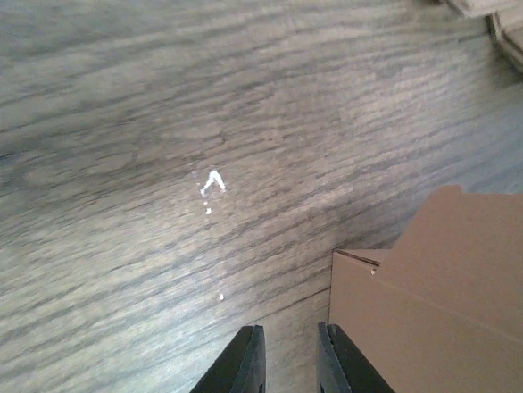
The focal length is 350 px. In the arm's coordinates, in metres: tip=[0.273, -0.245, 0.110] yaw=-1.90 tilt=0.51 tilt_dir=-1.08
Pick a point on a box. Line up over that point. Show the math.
Box: at (459, 312)
Spot straight below the gripper: (223, 269)
Error right in the picture ≈ 0.060 m
Error up in the picture ≈ 0.001 m
Picture right, in the arm's axes = (cos(yaw), sin(yaw)) = (cos(-1.90), sin(-1.90)) = (-0.323, -0.946)
Picture up, in the arm's axes = (-sin(yaw), cos(yaw)) = (0.946, -0.323)
Move = error right × picture right + error up × picture up = 0.060 × (-0.323, -0.946) + 0.001 × (0.946, -0.323) = (-0.018, -0.057) m
New position = tip + move = (0.273, -0.245) + (-0.018, -0.057) = (0.255, -0.302) m
Distance to move = √((-0.018)² + (-0.057)²) = 0.060 m
Lined up already (within 0.02 m)? 0.060 ≥ 0.02, so no
